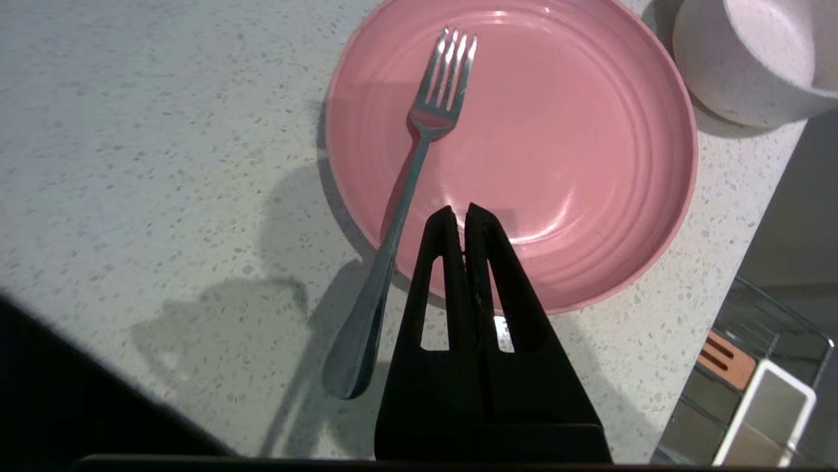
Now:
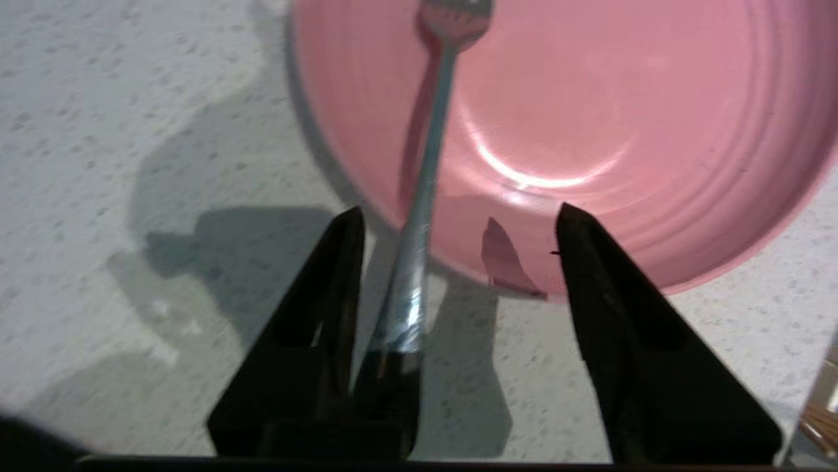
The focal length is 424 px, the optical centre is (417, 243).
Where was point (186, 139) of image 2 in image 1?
[244, 179]
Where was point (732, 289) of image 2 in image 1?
[617, 324]
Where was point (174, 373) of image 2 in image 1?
[209, 336]
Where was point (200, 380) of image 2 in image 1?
[226, 344]
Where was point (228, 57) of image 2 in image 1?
[280, 129]
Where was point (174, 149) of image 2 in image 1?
[235, 184]
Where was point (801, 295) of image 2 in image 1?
[668, 334]
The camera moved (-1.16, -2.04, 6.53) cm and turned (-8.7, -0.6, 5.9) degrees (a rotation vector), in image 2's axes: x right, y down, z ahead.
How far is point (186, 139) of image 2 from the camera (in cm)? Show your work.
In image 1: (244, 179)
Lens distortion: small
Without the rotation = (244, 179) rotated by (8.7, 0.6, -5.9) degrees = (235, 130)
Parallax in x = 235 - 186 = 49 px
Pixels from centre = 235 - 417 = -182 px
Depth = (focal length * move right - pixels from centre * move ahead) / parallax = (424 * (-1.16) - (-182) * 6.53) / 49 = (-491.84 - (-1188.46)) / 49 = 696.62 / 49 = 14.2 cm
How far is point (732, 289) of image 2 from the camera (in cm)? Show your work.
In image 1: (617, 324)
Lens distortion: small
Without the rotation = (617, 324) rotated by (8.7, 0.6, -5.9) degrees = (624, 238)
Parallax in x = 624 - 732 = -108 px
Pixels from centre = 624 - 417 = 207 px
Depth = (focal length * move right - pixels from centre * move ahead) / parallax = (424 * (-1.16) - 207 * 6.53) / (-108) = (-491.84 - 1351.71) / (-108) = -1843.55 / (-108) = 17.1 cm
